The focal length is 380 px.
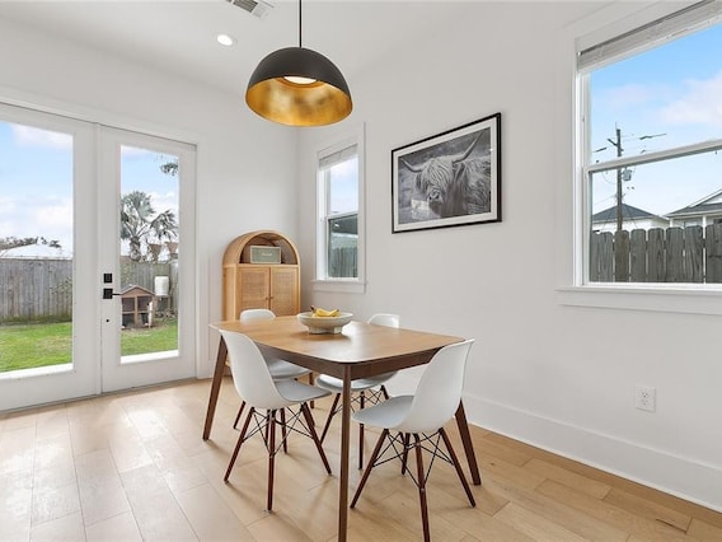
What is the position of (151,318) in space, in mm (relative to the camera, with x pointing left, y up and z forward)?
(2005, -458, 3672)

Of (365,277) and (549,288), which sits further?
(365,277)

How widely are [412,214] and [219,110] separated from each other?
2434mm

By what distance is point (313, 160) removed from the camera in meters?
4.40

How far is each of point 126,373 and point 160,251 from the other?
117 centimetres

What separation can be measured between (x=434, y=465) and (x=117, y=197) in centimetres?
343

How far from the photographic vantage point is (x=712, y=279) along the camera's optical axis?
1.81 m

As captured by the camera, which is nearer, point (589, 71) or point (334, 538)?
point (334, 538)

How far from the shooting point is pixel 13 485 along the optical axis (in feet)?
6.50

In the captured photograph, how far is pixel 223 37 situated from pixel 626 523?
163 inches

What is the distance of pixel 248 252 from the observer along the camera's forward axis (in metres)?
4.00

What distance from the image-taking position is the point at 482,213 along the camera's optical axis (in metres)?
2.70

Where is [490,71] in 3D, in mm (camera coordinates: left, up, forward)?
(-921, 1415, 2647)

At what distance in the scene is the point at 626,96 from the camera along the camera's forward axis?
6.95ft

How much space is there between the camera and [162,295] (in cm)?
373

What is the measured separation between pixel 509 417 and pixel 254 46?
360cm

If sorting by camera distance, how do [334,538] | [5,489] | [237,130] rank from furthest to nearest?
[237,130]
[5,489]
[334,538]

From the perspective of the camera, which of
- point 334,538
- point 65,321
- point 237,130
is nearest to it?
point 334,538

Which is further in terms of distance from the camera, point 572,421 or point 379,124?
point 379,124

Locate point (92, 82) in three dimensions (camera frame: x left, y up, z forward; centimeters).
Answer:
(233, 164, 333)

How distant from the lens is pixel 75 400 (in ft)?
10.7

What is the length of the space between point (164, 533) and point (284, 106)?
7.19 ft

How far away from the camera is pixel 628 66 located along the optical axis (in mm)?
2100
